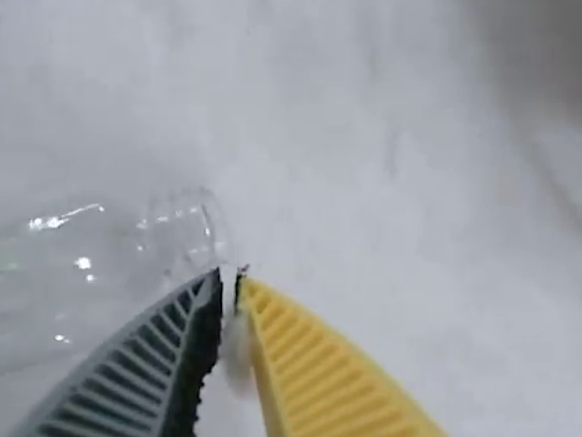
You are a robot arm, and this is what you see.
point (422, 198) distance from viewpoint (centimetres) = 14.0
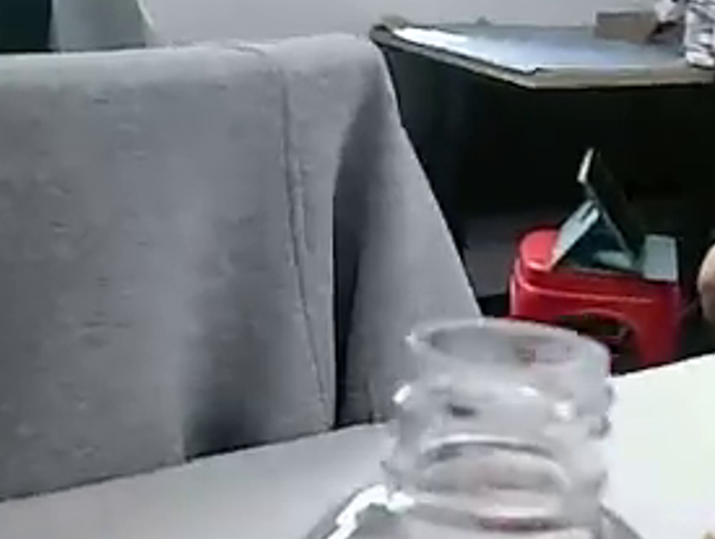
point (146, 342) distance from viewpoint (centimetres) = 52.4
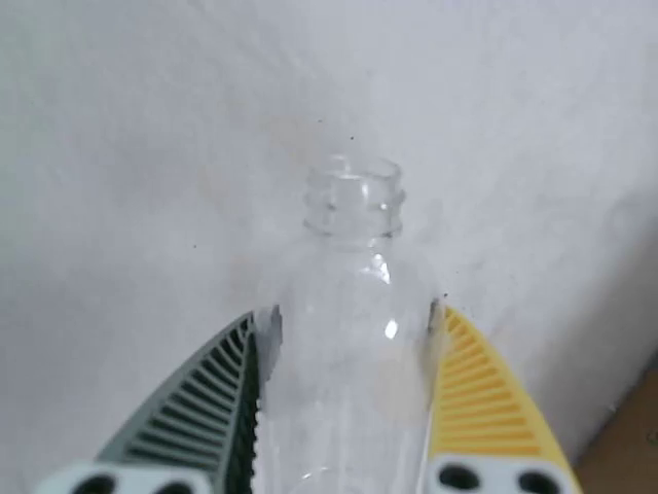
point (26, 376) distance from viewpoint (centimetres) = 15.9
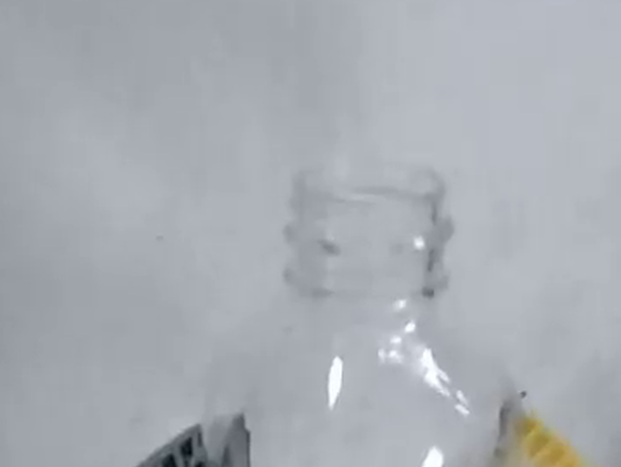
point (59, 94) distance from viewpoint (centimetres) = 17.9
